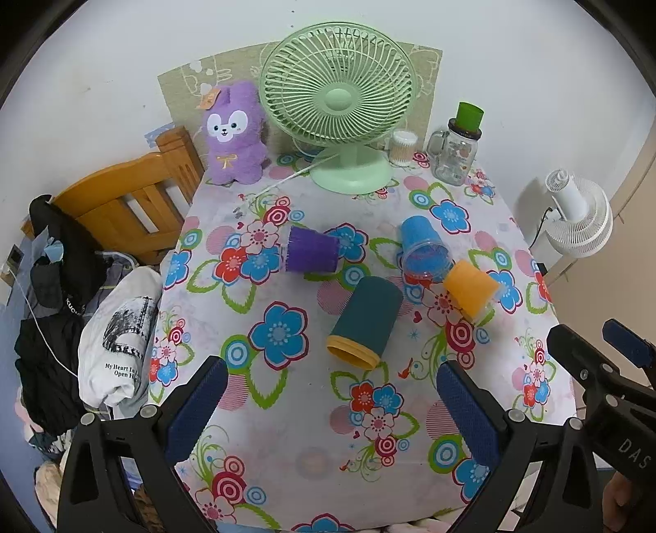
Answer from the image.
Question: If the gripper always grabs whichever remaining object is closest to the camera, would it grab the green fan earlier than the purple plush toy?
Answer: yes

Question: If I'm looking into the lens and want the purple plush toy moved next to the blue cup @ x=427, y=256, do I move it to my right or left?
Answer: left

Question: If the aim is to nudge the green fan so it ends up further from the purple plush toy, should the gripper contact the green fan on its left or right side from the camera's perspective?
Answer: left

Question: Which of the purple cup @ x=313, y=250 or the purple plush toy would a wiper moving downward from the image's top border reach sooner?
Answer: the purple plush toy

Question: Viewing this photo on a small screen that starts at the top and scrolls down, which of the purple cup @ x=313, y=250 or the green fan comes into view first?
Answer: the green fan

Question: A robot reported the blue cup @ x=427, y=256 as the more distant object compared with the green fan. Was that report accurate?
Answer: yes

